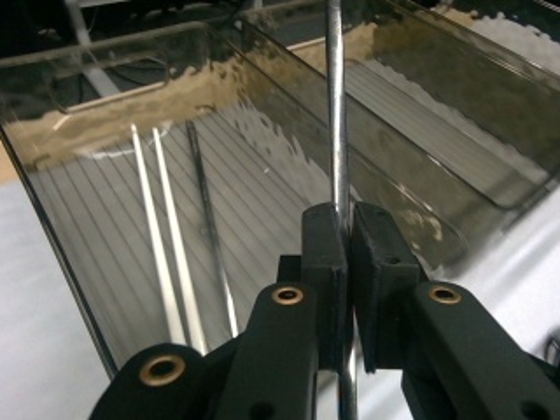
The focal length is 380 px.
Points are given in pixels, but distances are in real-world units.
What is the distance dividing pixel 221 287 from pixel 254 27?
0.677 feet

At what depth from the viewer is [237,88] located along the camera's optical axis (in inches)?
11.93

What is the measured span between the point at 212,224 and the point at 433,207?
146mm

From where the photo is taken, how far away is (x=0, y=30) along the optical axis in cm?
112.1

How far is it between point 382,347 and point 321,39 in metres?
0.374

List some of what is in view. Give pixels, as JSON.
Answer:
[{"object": "thin metal chopstick", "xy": [336, 114]}]

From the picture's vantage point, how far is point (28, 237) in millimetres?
252

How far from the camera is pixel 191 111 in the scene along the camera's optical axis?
0.340 metres

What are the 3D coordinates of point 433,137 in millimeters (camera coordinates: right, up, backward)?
(144, 68, -346)

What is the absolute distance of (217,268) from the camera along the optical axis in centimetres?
24.5

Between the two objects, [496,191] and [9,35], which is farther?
[9,35]

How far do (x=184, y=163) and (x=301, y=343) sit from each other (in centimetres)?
26.0

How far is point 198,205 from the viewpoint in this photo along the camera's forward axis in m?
0.276

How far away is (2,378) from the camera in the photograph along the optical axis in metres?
0.200

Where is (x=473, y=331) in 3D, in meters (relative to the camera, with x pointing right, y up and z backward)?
(0.032, -0.020, -0.060)

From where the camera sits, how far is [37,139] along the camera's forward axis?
0.285 meters

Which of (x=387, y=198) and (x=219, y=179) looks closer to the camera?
(x=387, y=198)

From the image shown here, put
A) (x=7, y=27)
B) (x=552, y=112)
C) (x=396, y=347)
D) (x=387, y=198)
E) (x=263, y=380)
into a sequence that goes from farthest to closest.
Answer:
(x=7, y=27)
(x=552, y=112)
(x=387, y=198)
(x=396, y=347)
(x=263, y=380)
